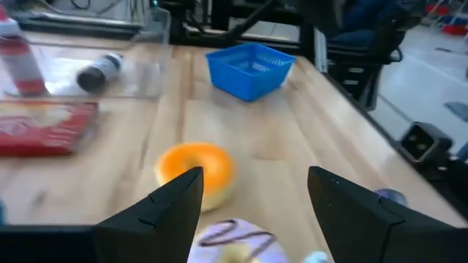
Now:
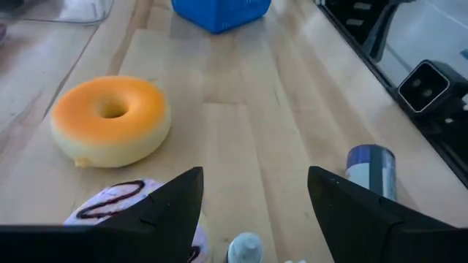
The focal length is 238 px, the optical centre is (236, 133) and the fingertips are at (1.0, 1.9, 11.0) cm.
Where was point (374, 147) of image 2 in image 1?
[388, 191]
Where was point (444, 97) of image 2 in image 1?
[434, 150]
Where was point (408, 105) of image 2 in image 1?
[409, 155]
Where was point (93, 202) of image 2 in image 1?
[207, 235]
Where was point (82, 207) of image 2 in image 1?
[200, 238]
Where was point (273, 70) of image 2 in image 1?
[297, 130]
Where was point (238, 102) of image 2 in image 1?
[276, 158]
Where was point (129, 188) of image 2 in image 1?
[226, 224]
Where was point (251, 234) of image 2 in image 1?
[322, 253]
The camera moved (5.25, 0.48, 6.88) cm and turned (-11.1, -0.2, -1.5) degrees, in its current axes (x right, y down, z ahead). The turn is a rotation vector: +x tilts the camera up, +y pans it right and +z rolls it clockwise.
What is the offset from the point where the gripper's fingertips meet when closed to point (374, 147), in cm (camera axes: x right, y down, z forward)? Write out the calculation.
Match in image 1: (388, 191)
Lens distortion: small, but there's too little parallax to triangulate reliably
Depth by eye ≈ 17.8 cm
Right of the camera = (x - centre x) * depth / focal length = (374 - 236) * 17.8 / 238 = 10.3 cm
Down from the camera = (y - centre y) * depth / focal length = (147 - 133) * 17.8 / 238 = 1.0 cm
From the fingertips = (right, down, depth) - fingertips = (10.3, 1.0, 17.8) - (1.0, 1.9, 11.0) = (9.3, -0.9, 6.8) cm
Is that point where the fingertips would close? no
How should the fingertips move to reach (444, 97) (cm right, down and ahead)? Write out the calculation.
Match in image 1: (434, 150)
Lens distortion: small, but there's too little parallax to triangulate reliably
Depth by eye ≈ 23.0 cm
Right of the camera ≈ 20.4 cm
Down from the camera ≈ -3.6 cm
From the fingertips = (right, down, depth) - fingertips = (20.4, -3.6, 23.0) - (1.0, 1.9, 11.0) = (19.4, -5.5, 12.0) cm
Is that point where the fingertips would close? no
